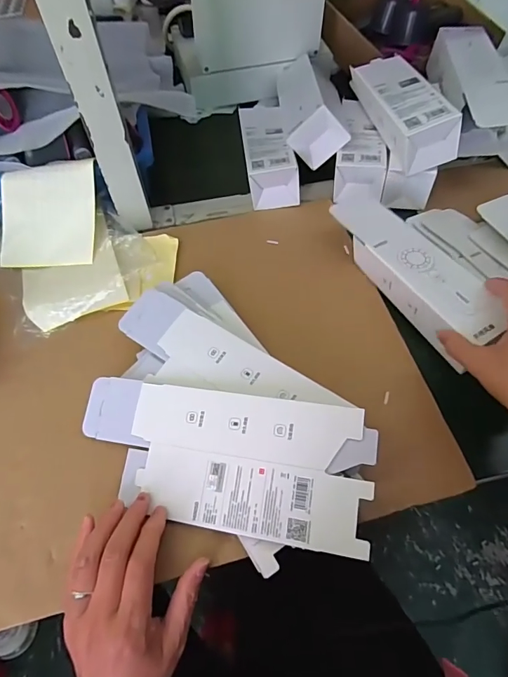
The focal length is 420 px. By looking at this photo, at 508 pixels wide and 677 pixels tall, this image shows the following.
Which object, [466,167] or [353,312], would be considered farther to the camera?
[466,167]

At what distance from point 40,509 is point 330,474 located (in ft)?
0.881

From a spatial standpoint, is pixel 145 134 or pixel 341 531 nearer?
pixel 341 531

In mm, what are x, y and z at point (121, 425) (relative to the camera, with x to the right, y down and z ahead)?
(-130, 86, 412)

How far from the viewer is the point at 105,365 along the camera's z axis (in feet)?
1.533

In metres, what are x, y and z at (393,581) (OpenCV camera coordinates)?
(0.332, 0.580, 1.001)

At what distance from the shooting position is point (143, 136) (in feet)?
1.884

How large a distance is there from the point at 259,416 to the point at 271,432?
1.8cm

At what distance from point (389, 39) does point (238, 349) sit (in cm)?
70.0

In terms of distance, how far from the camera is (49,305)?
48.9cm

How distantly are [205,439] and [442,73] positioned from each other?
62.1 cm

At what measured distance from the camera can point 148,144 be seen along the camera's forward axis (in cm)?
57.4

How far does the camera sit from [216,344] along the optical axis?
0.436 m

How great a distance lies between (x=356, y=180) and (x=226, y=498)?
0.441 metres

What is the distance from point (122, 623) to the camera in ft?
1.027

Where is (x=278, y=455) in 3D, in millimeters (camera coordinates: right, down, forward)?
(22, 104, 370)

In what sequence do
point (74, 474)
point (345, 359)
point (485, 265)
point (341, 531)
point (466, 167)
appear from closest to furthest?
point (341, 531) < point (74, 474) < point (345, 359) < point (485, 265) < point (466, 167)

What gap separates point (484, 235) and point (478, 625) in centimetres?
91.6

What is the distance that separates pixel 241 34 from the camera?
0.665 m

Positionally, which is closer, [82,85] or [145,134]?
[82,85]

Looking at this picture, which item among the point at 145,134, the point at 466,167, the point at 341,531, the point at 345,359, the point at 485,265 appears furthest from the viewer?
the point at 466,167

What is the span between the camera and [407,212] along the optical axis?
0.593 meters

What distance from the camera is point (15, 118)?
54.0 centimetres
